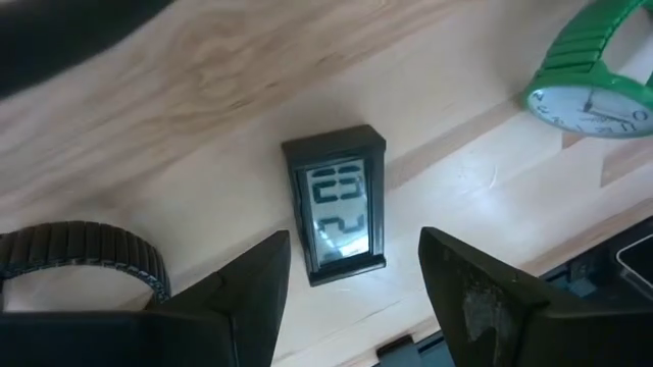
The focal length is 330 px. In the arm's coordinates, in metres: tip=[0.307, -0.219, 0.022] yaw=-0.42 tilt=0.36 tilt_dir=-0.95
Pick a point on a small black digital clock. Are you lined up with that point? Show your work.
Small black digital clock: at (337, 216)
Where the gripper would land: (336, 207)
Gap right in the picture ≈ 0.000 m
Gap up in the picture ≈ -0.004 m
Picture right, in the arm's axes = (cos(yaw), sin(yaw)) = (cos(-0.42), sin(-0.42)) = (0.913, -0.408)
Picture up, in the arm's axes = (-sin(yaw), cos(yaw)) = (0.408, 0.913)
Move = gap right × picture right + gap up × picture up = 0.000 × (0.913, -0.408) + (-0.004) × (0.408, 0.913) = (-0.002, -0.004) m
New position = tip + move = (0.307, -0.219) + (-0.002, -0.004) = (0.305, -0.223) m
Length of the move = √((-0.002)² + (-0.004)²) = 0.004 m
Lined up (within 0.02 m)? 0.004 < 0.02, so yes
